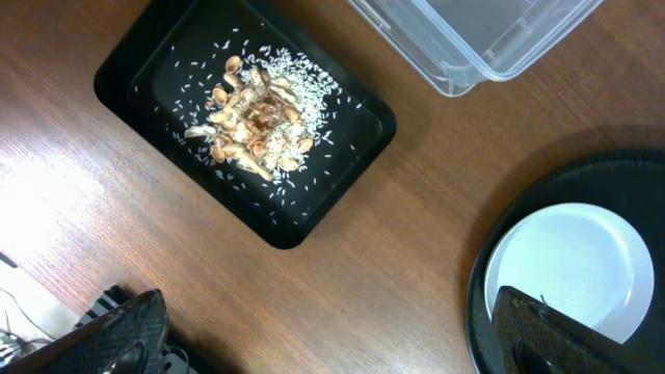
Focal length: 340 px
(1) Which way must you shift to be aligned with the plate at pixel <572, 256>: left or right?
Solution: right
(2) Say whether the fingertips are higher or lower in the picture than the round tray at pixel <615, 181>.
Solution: lower
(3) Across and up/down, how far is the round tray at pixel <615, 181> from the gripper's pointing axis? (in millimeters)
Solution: 319 right, 87 down
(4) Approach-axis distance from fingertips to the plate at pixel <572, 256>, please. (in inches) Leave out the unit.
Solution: 9.5
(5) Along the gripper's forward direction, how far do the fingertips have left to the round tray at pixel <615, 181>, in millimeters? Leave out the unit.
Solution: 272
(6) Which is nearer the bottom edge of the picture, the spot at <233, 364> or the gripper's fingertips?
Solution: the spot at <233, 364>
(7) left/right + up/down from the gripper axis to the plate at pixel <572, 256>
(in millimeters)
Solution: 275 right, 167 down
